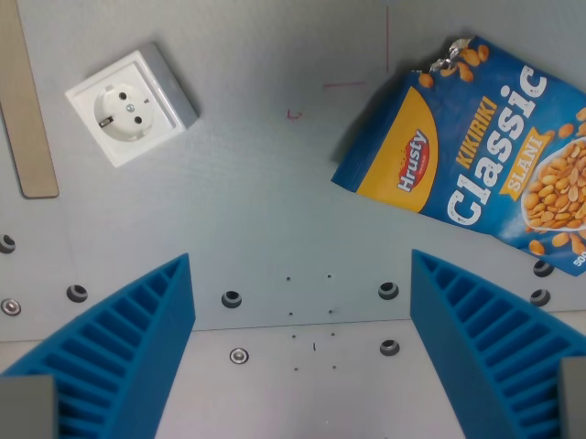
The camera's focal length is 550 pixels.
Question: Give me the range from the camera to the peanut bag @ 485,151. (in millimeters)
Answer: 509

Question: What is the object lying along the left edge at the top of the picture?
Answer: It is a flat, light brown strip that looks like wood.

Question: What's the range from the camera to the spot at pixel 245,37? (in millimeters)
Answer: 520

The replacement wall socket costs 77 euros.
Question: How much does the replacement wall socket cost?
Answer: 77 euros.

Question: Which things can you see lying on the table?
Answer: A snack bag, a white socket and a wooden strip.

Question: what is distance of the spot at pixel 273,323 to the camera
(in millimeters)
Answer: 667

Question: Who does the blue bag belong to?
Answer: The photo can't tell me that.

